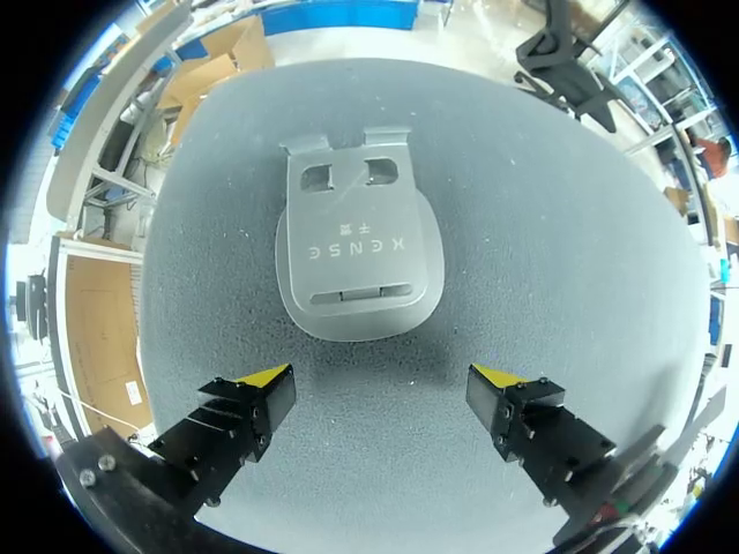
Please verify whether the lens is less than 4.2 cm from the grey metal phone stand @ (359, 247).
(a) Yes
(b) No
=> (b)
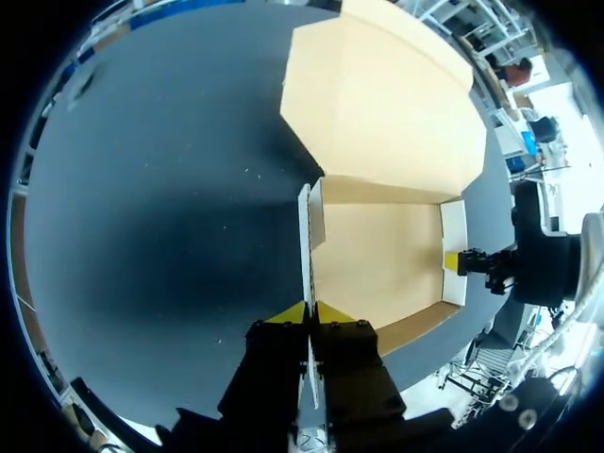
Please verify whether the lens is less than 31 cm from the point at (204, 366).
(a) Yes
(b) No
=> (a)
